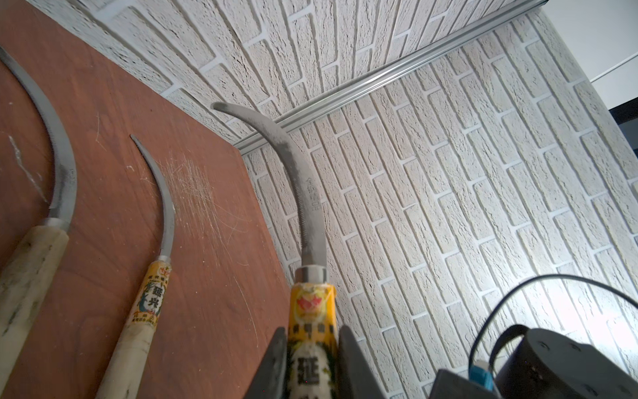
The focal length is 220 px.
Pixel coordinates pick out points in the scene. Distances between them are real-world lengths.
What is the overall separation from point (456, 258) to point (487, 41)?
0.576 m

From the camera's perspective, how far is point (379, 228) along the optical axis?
2.083ft

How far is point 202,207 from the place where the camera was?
365 millimetres

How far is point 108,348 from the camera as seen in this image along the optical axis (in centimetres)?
16.8

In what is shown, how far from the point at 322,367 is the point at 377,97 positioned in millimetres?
709

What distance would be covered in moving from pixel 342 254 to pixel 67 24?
626 millimetres

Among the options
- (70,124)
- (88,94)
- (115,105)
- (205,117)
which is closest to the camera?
(70,124)

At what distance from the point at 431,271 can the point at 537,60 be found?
1.996ft

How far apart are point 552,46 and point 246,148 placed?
2.903ft

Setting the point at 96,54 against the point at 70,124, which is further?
the point at 96,54

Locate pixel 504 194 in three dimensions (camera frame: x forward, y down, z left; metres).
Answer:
(0.605, -0.010, -0.488)

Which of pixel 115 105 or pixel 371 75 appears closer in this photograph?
pixel 115 105

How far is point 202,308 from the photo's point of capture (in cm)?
27.8

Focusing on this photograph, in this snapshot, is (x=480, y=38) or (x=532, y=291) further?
(x=480, y=38)

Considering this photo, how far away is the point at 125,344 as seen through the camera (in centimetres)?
16.7

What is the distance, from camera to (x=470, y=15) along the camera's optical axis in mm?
616

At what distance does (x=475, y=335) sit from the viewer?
0.579 m

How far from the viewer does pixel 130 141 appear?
273 millimetres

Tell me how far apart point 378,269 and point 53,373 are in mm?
597

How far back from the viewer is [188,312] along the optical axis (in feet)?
0.832

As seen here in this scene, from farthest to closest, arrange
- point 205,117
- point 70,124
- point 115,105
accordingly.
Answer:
point 205,117
point 115,105
point 70,124

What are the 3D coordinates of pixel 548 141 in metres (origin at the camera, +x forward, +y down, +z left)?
(0.608, -0.143, -0.600)

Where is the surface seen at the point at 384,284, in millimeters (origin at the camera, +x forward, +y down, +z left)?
(619, 219, -179)
